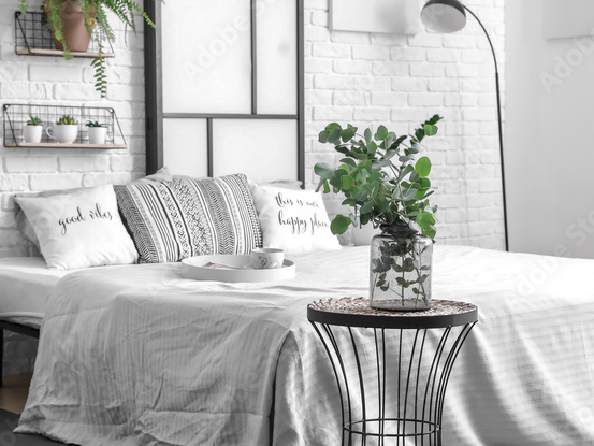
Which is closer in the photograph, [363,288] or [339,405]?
[339,405]

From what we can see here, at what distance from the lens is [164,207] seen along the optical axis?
177 inches

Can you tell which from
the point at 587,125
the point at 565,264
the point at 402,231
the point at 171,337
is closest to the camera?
the point at 402,231

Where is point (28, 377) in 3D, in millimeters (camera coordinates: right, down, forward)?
(-1111, 640, 4695)

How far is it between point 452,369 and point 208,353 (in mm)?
667

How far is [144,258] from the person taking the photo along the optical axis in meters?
4.38

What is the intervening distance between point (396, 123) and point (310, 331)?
9.71 ft

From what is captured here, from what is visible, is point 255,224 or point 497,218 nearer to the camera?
point 255,224

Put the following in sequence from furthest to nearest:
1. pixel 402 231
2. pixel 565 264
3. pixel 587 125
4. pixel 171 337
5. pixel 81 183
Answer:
1. pixel 587 125
2. pixel 81 183
3. pixel 565 264
4. pixel 171 337
5. pixel 402 231

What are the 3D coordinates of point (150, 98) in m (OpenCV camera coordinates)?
(-0.63, -0.54, 4.88)

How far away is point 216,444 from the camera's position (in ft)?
9.91

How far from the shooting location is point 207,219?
4516 millimetres

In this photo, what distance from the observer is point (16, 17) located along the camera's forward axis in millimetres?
4567

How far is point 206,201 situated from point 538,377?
1.79m

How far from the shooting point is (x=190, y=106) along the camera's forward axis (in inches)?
196

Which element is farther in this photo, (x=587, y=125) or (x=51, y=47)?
(x=587, y=125)

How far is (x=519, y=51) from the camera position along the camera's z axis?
6.04 meters

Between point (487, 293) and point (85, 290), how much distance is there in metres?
1.30

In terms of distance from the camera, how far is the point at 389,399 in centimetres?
301

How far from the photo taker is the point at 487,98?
19.8 feet

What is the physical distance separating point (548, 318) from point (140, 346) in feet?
3.94

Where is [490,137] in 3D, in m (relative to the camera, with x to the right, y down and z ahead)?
(1.03, -0.46, 6.06)

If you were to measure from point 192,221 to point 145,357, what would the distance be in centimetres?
122
